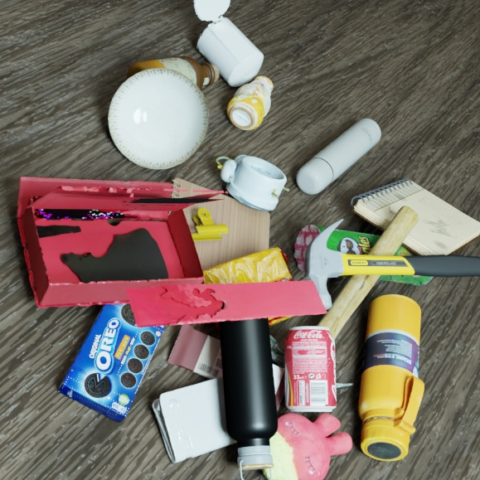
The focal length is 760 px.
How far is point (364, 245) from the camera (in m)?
1.126
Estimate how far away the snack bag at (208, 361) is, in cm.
97.3
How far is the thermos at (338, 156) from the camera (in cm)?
128.8
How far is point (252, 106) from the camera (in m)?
1.230
